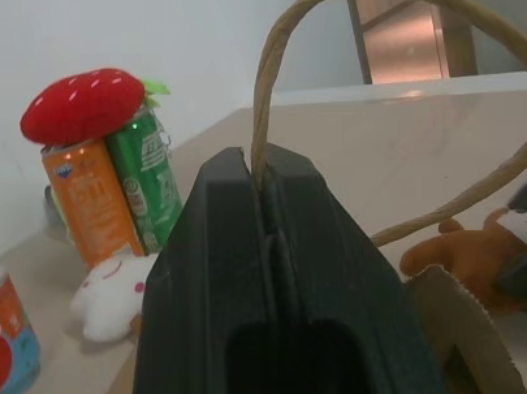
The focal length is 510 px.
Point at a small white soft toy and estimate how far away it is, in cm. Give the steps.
Position in the image: (107, 299)
Endpoints: (96, 340), (120, 257)
Size in pixels = √((120 - 96)² + (340 - 257)²) = 86 px
Actual size ≈ 6.8 cm
Depth = focal length · actual size / size in pixels = 510 · 6.8 / 86 = 40.3 cm
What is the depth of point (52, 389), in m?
0.354
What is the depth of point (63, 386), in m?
0.354
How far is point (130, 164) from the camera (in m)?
0.467
